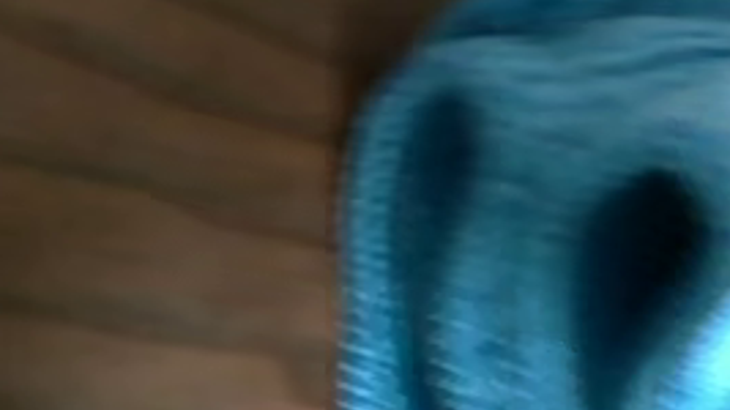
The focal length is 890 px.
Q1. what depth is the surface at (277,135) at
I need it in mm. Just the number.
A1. 112

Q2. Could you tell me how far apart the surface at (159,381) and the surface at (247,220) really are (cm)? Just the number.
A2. 2.1

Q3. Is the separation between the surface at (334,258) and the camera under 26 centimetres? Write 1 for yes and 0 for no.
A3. 1

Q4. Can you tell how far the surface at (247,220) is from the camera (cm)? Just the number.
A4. 11.1

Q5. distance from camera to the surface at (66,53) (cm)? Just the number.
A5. 9.4

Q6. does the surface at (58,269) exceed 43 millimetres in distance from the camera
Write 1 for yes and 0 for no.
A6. 1

